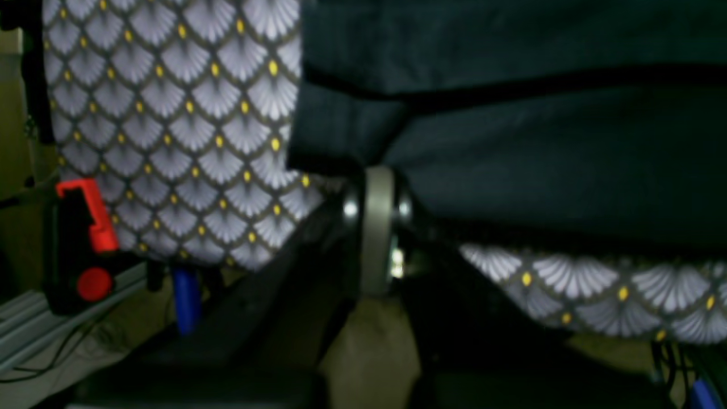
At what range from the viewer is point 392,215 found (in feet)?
0.310

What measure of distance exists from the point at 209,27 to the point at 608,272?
23.5 centimetres

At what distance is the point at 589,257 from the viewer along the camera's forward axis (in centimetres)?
14.1

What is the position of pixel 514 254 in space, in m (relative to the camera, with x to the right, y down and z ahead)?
(0.071, 0.023, 0.151)

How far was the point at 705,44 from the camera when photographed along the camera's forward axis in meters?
0.109

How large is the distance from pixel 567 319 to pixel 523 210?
0.207ft

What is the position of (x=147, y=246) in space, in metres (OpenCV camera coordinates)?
(-0.166, 0.029, 0.229)

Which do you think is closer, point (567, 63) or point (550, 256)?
point (567, 63)

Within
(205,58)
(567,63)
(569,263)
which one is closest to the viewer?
(567,63)

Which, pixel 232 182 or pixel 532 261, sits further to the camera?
pixel 232 182

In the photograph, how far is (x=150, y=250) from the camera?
229 mm

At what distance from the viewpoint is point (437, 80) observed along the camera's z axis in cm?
13.2

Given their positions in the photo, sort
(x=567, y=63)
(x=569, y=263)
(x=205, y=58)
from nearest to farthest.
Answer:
1. (x=567, y=63)
2. (x=569, y=263)
3. (x=205, y=58)

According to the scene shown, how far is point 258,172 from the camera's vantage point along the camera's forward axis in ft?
0.598

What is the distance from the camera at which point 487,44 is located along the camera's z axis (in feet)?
0.408

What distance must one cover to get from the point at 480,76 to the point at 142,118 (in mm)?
202

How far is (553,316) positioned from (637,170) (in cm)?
7.6

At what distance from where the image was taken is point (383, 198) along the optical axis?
95mm

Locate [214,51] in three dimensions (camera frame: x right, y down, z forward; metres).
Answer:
(-0.085, -0.086, 0.168)

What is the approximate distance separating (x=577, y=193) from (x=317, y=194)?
0.126 m

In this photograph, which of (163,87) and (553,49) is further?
(163,87)

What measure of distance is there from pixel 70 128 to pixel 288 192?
0.172 m

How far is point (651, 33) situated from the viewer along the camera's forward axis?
0.371ft
